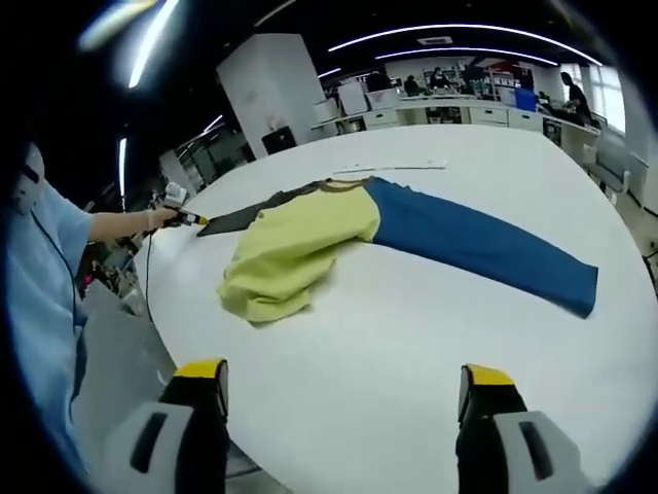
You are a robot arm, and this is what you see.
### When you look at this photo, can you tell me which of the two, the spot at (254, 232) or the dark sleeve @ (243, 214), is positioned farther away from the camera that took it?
dark sleeve @ (243, 214)

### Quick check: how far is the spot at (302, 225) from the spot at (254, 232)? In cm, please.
8.8

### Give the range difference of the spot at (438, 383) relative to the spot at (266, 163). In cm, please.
-100.5

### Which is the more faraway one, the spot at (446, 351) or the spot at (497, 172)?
spot at (497, 172)

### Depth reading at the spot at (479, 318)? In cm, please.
16.5

